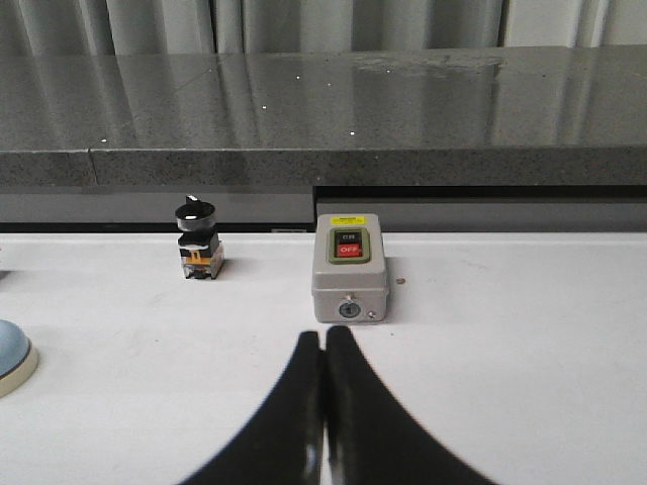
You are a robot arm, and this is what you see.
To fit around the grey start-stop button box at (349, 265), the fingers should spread 5.5 cm.
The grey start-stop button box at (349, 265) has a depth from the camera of 38.3 cm.
